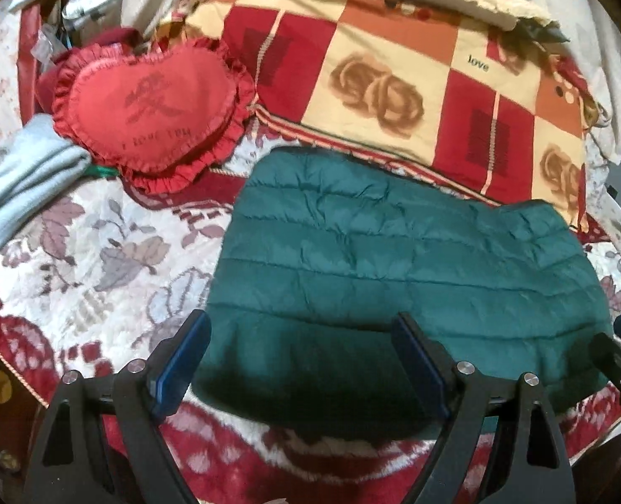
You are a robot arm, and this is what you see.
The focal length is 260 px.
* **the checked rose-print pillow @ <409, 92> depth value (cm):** 43.4
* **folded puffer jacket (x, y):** <409, 277>
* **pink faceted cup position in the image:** No pink faceted cup visible
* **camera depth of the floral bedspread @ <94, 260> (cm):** 29.7
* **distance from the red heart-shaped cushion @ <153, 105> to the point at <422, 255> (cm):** 50.3
